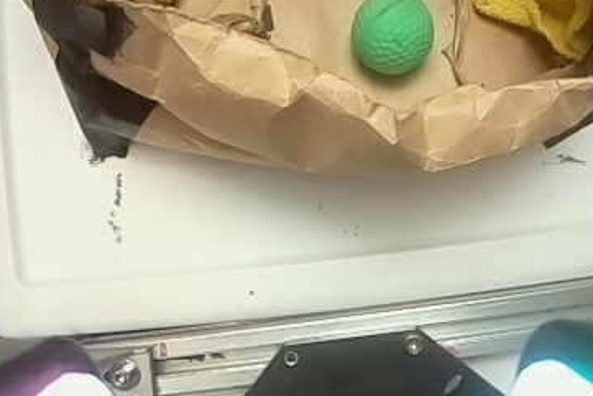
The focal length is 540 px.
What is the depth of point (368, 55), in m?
0.27
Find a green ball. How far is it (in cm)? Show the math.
Pixel: (391, 23)
Endpoints: (352, 33), (432, 33)
Size in pixels = 432 - 352 = 80 px
Actual size ≈ 3.9 cm
Depth = focal length × actual size / size in pixels = 540 × 3.9 / 80 = 26.3 cm
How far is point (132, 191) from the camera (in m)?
0.29
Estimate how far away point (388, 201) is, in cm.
29.3
